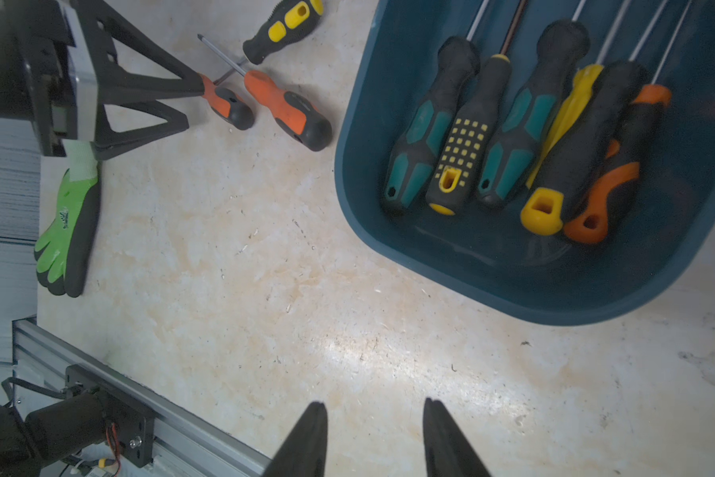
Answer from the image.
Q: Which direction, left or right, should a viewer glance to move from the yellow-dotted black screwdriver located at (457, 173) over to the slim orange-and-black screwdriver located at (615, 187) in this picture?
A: Right
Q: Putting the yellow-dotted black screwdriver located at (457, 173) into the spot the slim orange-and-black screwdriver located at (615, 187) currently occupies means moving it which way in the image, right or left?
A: Right
